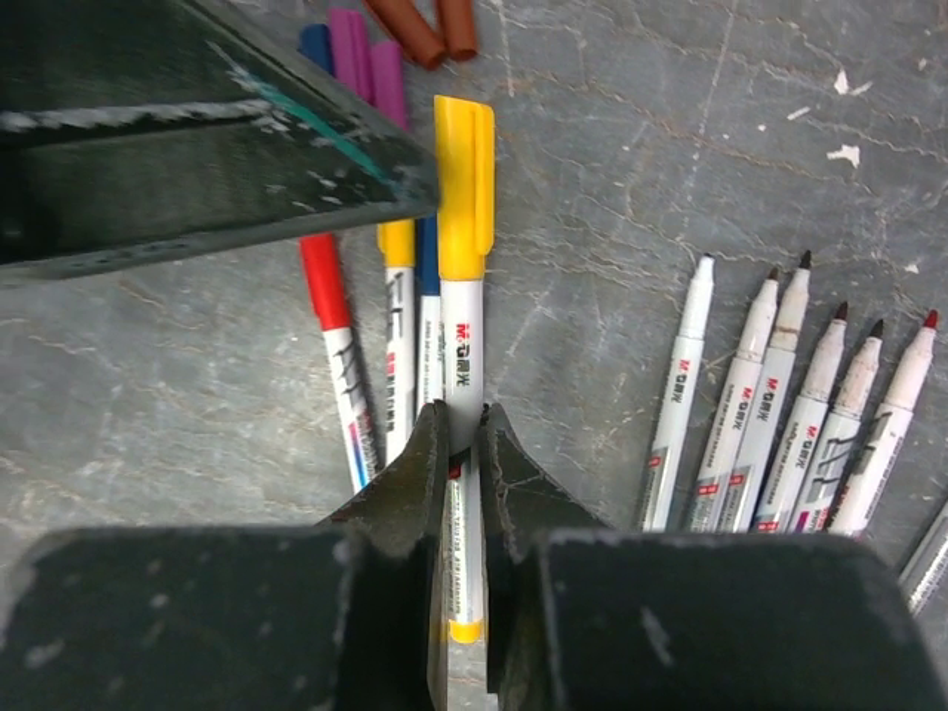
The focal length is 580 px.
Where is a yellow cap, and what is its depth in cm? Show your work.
Pixel: (462, 122)
Endpoints: (464, 101), (464, 280)
Span in the image = 280 - 101 = 179 px
Physical span: about 3.9 cm
Depth = focal length * physical span / span in the image = 580 * 3.9 / 179 = 12.6 cm
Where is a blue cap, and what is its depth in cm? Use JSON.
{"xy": [314, 37], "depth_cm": 21.2}
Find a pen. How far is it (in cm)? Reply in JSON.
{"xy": [689, 341], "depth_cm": 20.2}
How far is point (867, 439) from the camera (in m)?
0.20
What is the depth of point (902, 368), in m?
0.20
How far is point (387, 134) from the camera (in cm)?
10.8
